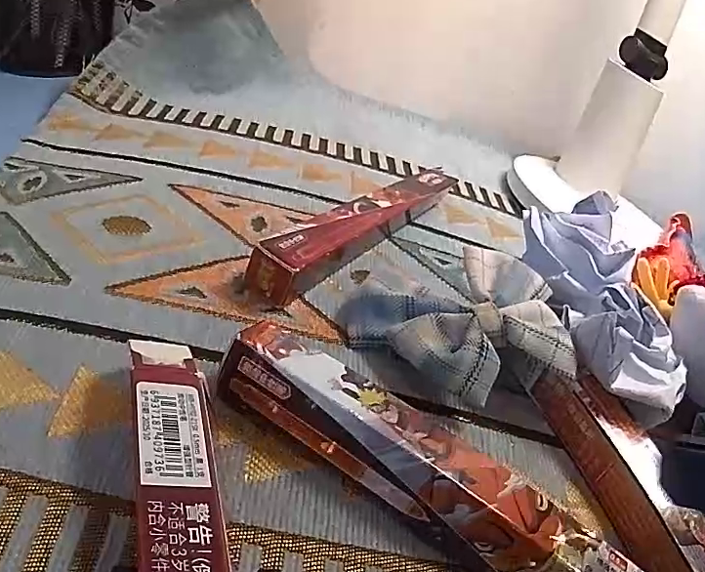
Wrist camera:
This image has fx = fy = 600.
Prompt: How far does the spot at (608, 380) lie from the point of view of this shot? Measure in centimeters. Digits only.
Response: 19.5

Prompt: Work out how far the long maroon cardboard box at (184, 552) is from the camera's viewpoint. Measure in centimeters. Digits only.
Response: 10.5

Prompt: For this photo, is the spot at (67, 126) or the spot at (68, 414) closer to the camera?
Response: spot at (68, 414)

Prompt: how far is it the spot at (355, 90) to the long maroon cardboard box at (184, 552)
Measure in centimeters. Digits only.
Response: 42.0

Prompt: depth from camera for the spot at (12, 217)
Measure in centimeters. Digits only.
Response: 21.2

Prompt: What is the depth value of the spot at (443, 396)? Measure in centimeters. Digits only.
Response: 20.4

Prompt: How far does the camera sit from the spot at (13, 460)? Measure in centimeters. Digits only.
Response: 12.7

